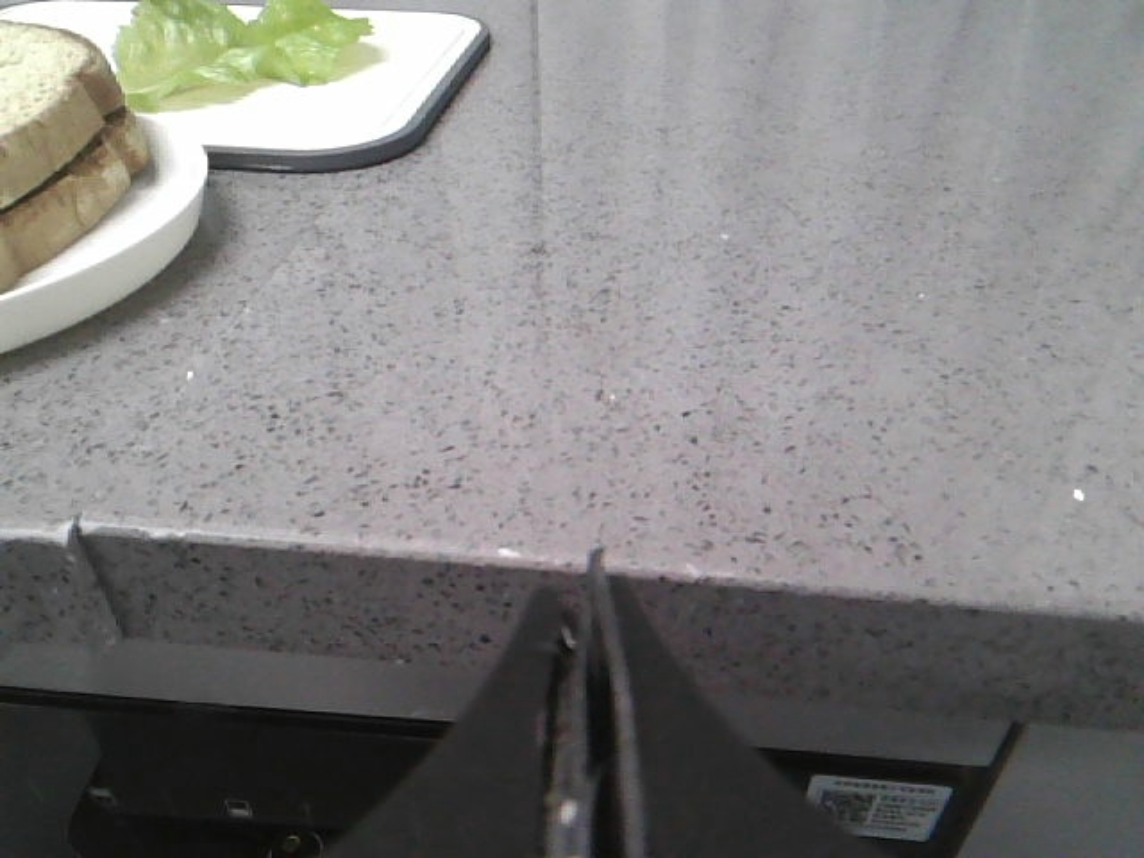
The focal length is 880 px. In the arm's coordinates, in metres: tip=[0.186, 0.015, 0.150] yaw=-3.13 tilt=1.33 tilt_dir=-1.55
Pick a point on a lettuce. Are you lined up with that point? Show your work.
Lettuce: pixel (181, 45)
Where the gripper would land if lowered straight down: (594, 836)
Error right in the picture ≈ -0.185 m
Error up in the picture ≈ 0.358 m
Picture right, in the arm's axes = (cos(yaw), sin(yaw)) = (cos(-3.13), sin(-3.13)) = (-1.000, -0.012)
Picture up, in the arm's axes = (-sin(yaw), cos(yaw)) = (0.012, -1.000)
Move = error right · picture right + error up · picture up = -0.185 · (-1.000, -0.012) + 0.358 · (0.012, -1.000) = (0.189, -0.356) m
Goal = tip + move = (0.186, 0.015) + (0.189, -0.356) = (0.375, -0.341) m
Distance to move = √(0.189² + (-0.356)²) = 0.403 m
Lined up (within 0.02 m)? 0.403 ≥ 0.02, so no
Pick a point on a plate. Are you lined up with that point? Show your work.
Plate: pixel (100, 285)
Where the gripper would land if lowered straight down: (594, 836)
Error right in the picture ≈ -0.138 m
Error up in the picture ≈ 0.152 m
Picture right, in the arm's axes = (cos(yaw), sin(yaw)) = (cos(-3.13), sin(-3.13)) = (-1.000, -0.012)
Picture up, in the arm's axes = (-sin(yaw), cos(yaw)) = (0.012, -1.000)
Move = error right · picture right + error up · picture up = -0.138 · (-1.000, -0.012) + 0.152 · (0.012, -1.000) = (0.140, -0.150) m
Goal = tip + move = (0.186, 0.015) + (0.140, -0.150) = (0.326, -0.135) m
Distance to move = √(0.140² + (-0.150)²) = 0.205 m
Lined up (within 0.02 m)? 0.205 ≥ 0.02, so no
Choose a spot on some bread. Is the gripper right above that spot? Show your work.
Bread: pixel (74, 147)
Where the gripper would land if lowered straight down: (594, 836)
Error right in the picture ≈ -0.167 m
Error up in the picture ≈ 0.210 m
Picture right, in the arm's axes = (cos(yaw), sin(yaw)) = (cos(-3.13), sin(-3.13)) = (-1.000, -0.012)
Picture up, in the arm's axes = (-sin(yaw), cos(yaw)) = (0.012, -1.000)
Move = error right · picture right + error up · picture up = -0.167 · (-1.000, -0.012) + 0.210 · (0.012, -1.000) = (0.170, -0.208) m
Goal = tip + move = (0.186, 0.015) + (0.170, -0.208) = (0.356, -0.193) m
Distance to move = √(0.170² + (-0.208)²) = 0.269 m
Lined up (within 0.02 m)? 0.269 ≥ 0.02, so no
